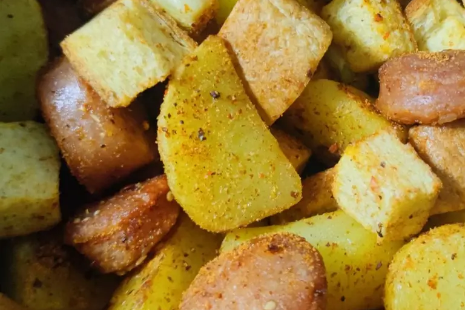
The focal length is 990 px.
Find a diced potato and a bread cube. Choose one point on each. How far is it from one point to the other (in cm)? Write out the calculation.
Diced potato: at (221, 147), depth ≈ 20.6 cm
Bread cube: at (273, 43), depth ≈ 21.1 cm
Offset across the image ≈ 2.4 cm
Depth offset = 21.1 - 20.6 = 0.5 cm
Straight-line distance = √(offset across the image² + depth offset²) = √(2.4² + 0.5²) = 2.5 cm
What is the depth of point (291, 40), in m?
0.21
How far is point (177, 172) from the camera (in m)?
0.20
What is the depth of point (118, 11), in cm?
20.4
